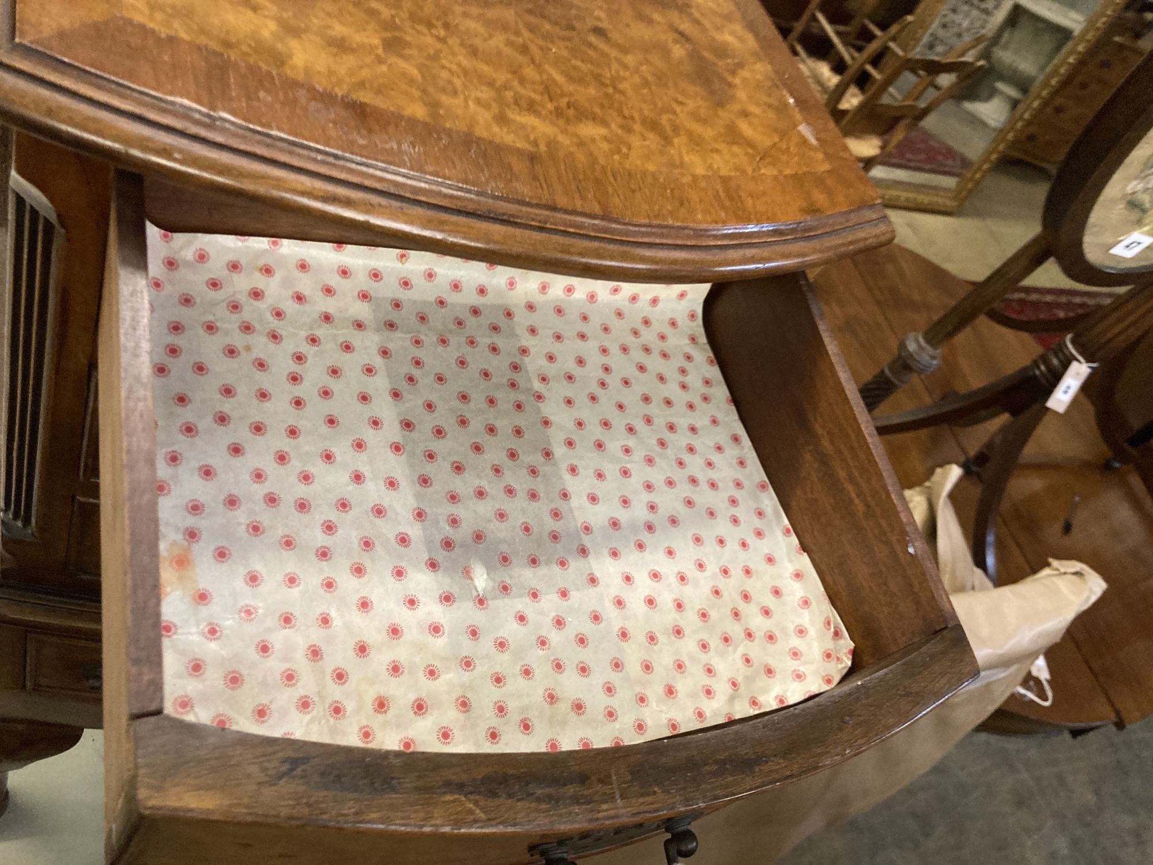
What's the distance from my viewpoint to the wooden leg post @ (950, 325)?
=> 112.1 cm
